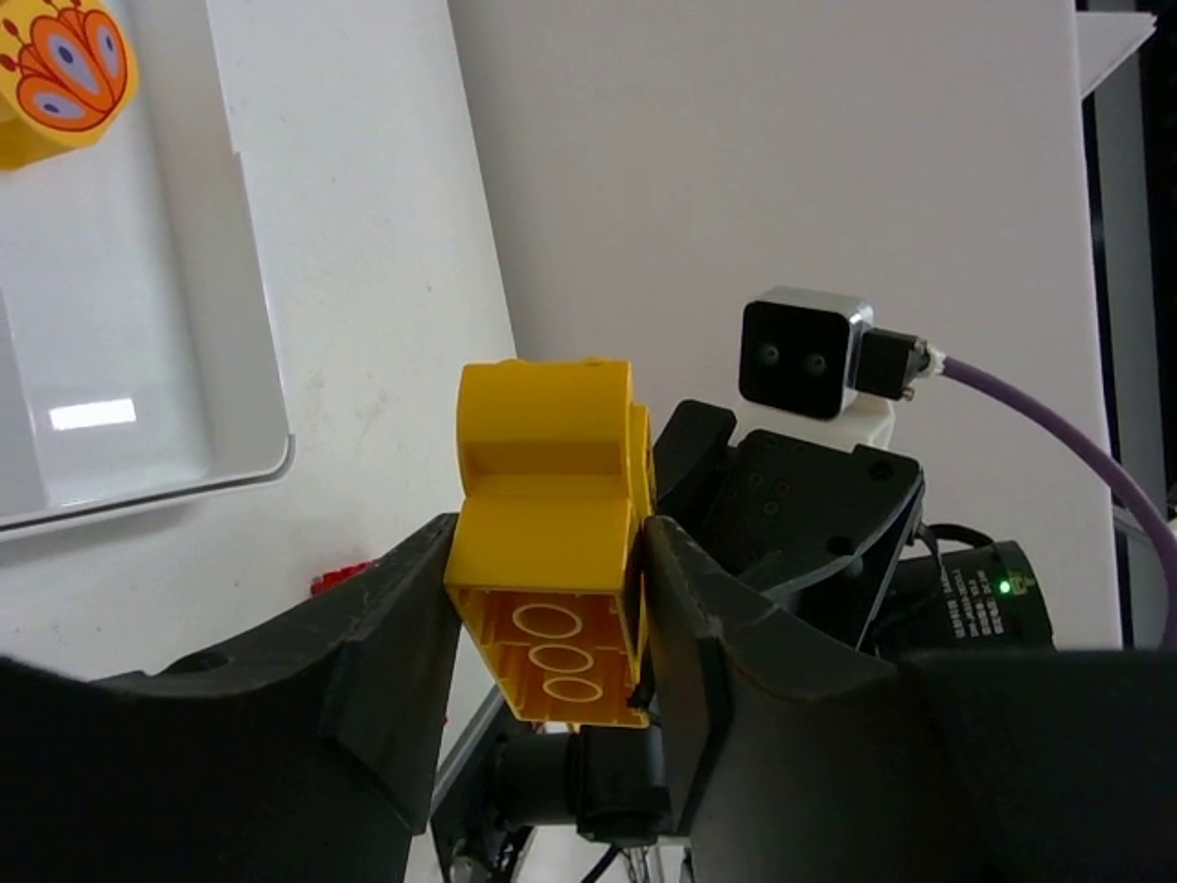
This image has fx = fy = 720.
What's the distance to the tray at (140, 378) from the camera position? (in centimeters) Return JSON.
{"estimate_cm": 27.1}
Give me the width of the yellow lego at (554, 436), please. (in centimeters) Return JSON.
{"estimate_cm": 3.2}
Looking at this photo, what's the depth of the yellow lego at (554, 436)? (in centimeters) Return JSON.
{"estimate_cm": 12.4}
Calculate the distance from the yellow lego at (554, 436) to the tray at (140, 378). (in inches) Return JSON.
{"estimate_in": 8.7}
